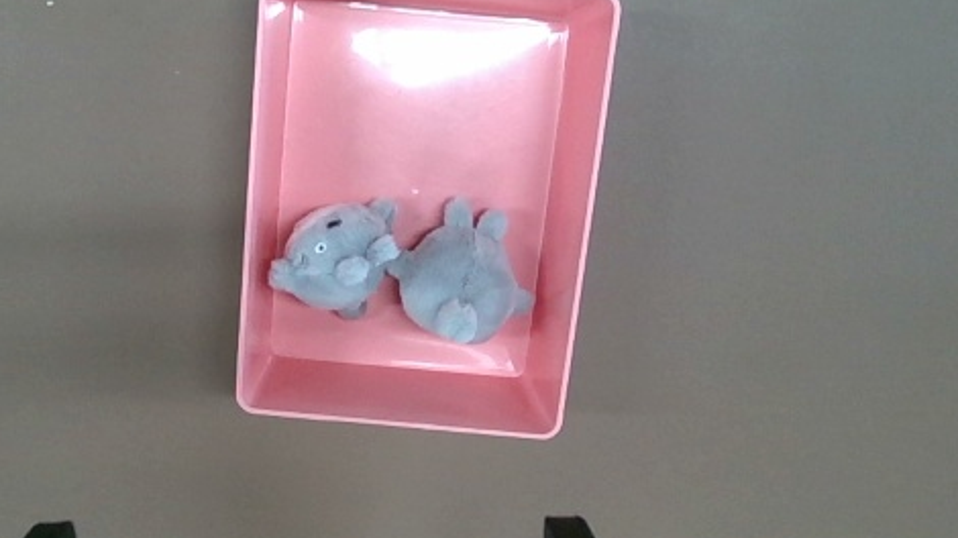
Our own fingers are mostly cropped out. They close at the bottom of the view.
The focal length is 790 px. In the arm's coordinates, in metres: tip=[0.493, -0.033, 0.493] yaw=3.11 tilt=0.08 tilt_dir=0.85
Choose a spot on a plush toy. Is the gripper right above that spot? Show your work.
Plush toy: at (343, 247)
Going straight down, the gripper lands at: (375, 216)
Gap right in the image ≈ -0.023 m
Gap up in the image ≈ -0.019 m
Image right, in the arm's axes = (cos(yaw), sin(yaw)) = (cos(3.11), sin(3.11)) = (-1.000, 0.032)
Image up, in the arm's axes = (-sin(yaw), cos(yaw)) = (-0.032, -1.000)
Move = gap right × image right + gap up × image up = -0.023 × (-1.000, 0.032) + (-0.019) × (-0.032, -1.000) = (0.024, 0.018) m
Target = tip + move = (0.493, -0.033) + (0.024, 0.018) = (0.517, -0.015) m
Distance to move = √(0.024² + 0.018²) = 0.030 m
Lined up (within 0.02 m)? 0.030 ≥ 0.02, so no
